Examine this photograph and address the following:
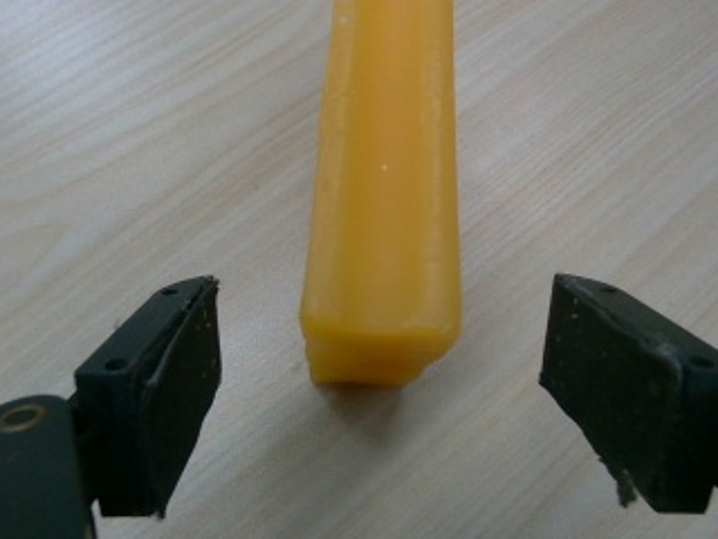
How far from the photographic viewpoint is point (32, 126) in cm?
17.6

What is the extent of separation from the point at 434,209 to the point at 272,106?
4.00 inches

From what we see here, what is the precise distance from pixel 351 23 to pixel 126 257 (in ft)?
0.33

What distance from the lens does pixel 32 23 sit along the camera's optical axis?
0.19 m

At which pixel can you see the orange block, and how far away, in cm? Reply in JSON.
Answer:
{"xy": [384, 203], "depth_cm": 10.7}

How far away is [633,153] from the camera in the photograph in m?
0.18

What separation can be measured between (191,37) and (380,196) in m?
0.14

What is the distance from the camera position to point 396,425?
0.14 metres

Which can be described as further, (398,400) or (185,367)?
(398,400)

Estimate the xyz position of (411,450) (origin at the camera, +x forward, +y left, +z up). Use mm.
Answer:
(139, -15, -51)

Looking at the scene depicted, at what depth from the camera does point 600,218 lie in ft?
0.55

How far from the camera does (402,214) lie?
0.348ft

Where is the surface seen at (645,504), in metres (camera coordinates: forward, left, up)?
(0.135, -0.079, -0.065)

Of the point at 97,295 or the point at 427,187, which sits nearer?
the point at 427,187

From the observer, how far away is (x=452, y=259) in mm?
105

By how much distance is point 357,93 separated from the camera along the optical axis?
4.62 inches

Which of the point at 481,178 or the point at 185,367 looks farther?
the point at 481,178

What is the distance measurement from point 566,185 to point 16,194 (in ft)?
0.63
